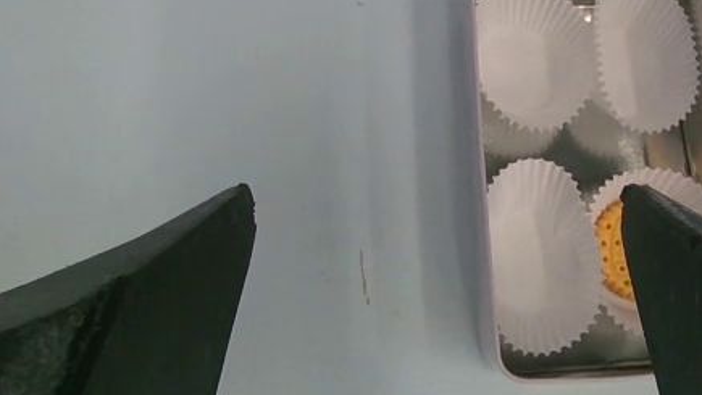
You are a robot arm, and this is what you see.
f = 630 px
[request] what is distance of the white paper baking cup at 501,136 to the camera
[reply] Looks like 308 mm.
